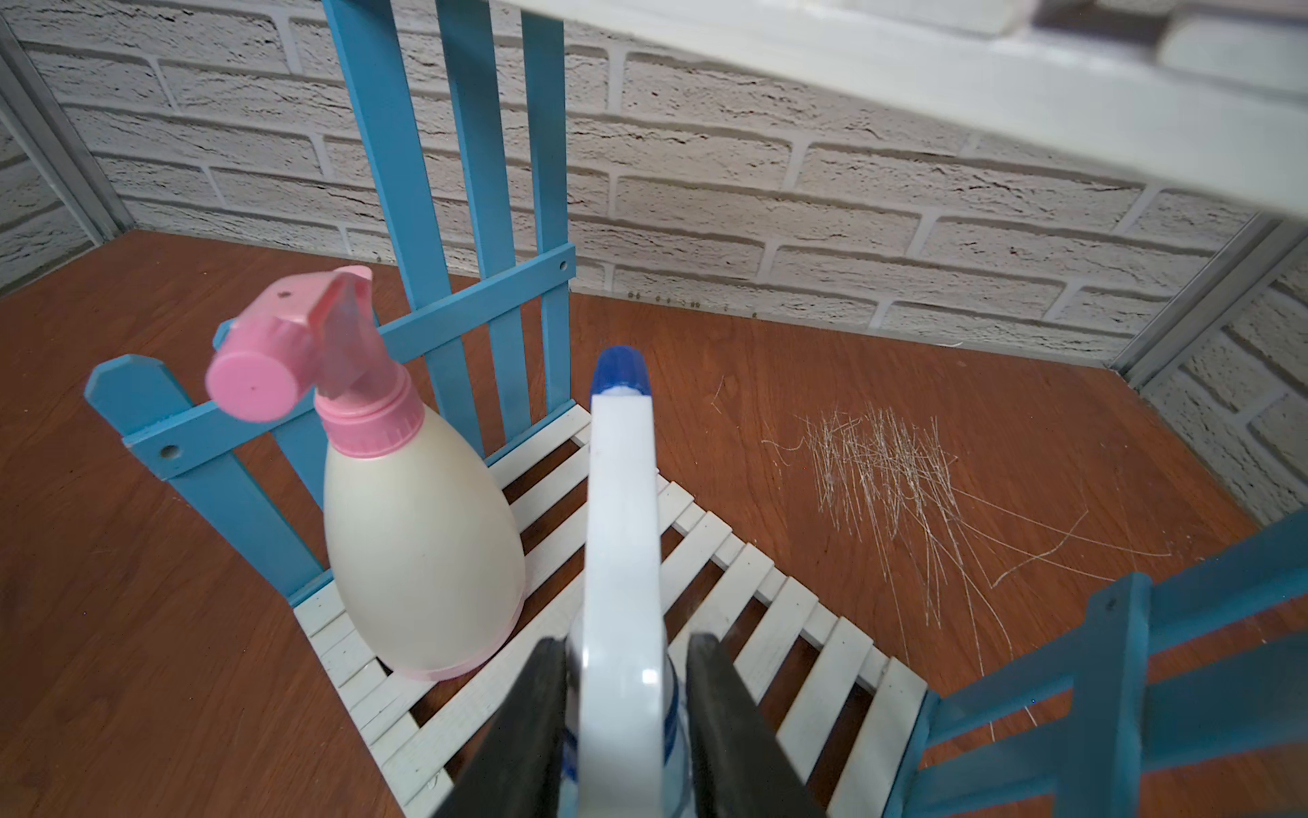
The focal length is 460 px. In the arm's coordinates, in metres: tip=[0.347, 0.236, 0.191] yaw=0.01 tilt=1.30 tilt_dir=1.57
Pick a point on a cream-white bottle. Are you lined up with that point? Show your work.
Cream-white bottle: at (416, 553)
Going straight down, the gripper lands at: (634, 663)
Offset right in the picture ≈ -0.087 m
Offset up in the picture ≈ 0.064 m
Picture right, in the arm's axes = (cos(yaw), sin(yaw)) = (cos(0.01), sin(0.01)) = (1.000, 0.010)
Picture up, in the arm's axes = (-sin(yaw), cos(yaw)) = (-0.010, 1.000)
Move = offset right · picture right + offset up · picture up = -0.087 · (1.000, 0.010) + 0.064 · (-0.010, 1.000) = (-0.088, 0.063) m
Goal = tip + move = (0.347, 0.236) + (-0.088, 0.063) = (0.259, 0.299) m
Distance to move = √((-0.088)² + 0.063²) = 0.108 m
Lined up (within 0.02 m)? 0.108 ≥ 0.02, so no
